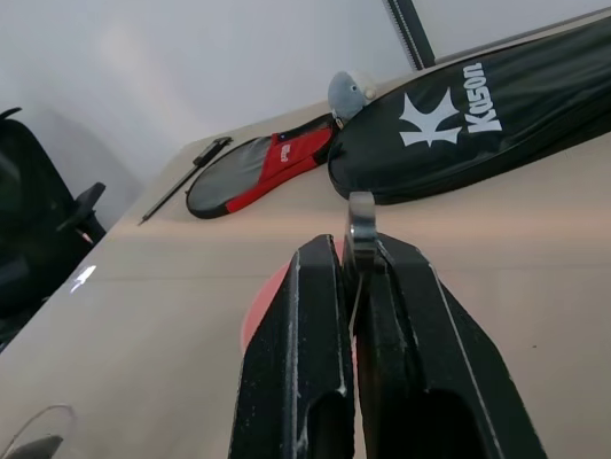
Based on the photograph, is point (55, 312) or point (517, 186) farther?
point (55, 312)

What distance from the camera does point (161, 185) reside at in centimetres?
93.1

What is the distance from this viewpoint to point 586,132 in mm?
401

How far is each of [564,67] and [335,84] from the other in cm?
29.5

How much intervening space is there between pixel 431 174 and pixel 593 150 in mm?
139

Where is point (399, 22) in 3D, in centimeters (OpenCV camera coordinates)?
(17.8, -39.2, 83.3)

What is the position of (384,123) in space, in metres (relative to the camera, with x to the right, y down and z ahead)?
(0.099, -0.133, 0.558)

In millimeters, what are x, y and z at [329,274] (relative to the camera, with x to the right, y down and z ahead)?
(4, 8, 76)

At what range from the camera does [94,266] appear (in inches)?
31.47

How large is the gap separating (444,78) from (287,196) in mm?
253

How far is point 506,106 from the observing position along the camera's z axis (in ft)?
1.44

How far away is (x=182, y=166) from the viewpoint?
3.055ft

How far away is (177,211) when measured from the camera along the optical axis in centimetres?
78.2

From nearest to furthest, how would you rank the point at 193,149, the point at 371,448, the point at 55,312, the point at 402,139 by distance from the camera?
the point at 371,448, the point at 402,139, the point at 55,312, the point at 193,149

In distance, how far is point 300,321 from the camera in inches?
2.60

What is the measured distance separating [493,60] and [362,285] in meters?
0.55

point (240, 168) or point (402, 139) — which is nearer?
point (402, 139)

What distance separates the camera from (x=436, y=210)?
440mm

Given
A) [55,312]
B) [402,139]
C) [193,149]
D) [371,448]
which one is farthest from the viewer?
[193,149]

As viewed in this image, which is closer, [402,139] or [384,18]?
[402,139]

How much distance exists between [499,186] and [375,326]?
0.39 metres

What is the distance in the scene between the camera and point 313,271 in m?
0.08

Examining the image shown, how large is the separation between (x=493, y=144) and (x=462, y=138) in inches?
1.31
